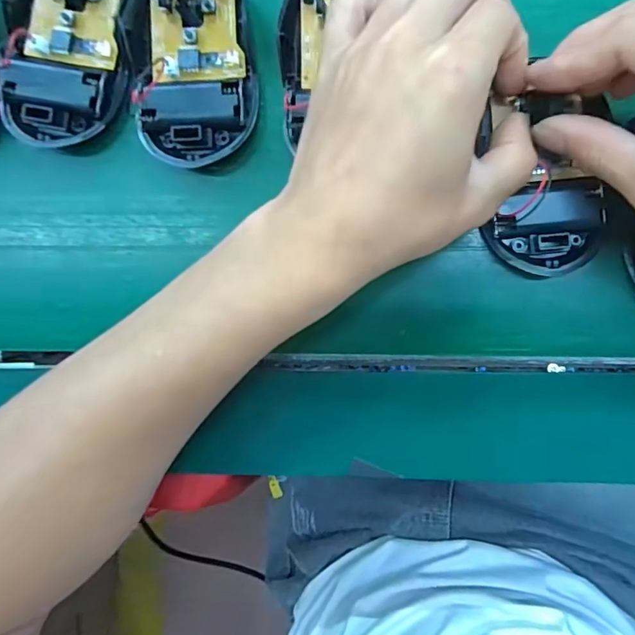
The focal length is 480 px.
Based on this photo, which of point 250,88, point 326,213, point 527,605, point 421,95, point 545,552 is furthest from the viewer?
point 545,552

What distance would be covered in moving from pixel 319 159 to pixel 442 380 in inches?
5.58

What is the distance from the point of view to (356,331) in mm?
236

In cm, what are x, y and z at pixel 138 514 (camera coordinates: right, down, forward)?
(-7.3, 8.3, 23.3)

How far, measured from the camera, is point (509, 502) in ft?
1.36

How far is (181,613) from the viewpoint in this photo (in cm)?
122.9

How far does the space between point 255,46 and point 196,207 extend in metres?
0.08

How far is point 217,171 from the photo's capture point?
9.55 inches

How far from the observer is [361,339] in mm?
237

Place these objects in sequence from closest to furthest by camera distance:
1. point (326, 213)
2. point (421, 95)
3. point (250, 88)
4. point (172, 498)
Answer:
1. point (421, 95)
2. point (326, 213)
3. point (250, 88)
4. point (172, 498)

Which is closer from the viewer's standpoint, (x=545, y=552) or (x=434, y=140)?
(x=434, y=140)

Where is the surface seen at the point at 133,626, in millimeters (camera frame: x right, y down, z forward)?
(-389, 679, 1235)

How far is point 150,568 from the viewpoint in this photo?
1.23m

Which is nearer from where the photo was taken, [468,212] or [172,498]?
[468,212]

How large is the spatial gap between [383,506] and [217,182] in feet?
0.97

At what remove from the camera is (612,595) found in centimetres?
36.7

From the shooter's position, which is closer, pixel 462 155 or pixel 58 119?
pixel 462 155

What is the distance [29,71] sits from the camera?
238mm

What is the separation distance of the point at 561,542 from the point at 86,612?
0.93m

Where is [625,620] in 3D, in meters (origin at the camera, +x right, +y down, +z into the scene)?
(0.236, 0.226, 0.358)

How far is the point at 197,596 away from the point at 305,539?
36.39 inches

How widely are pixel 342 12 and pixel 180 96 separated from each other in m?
0.09

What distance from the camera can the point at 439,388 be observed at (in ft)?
0.84
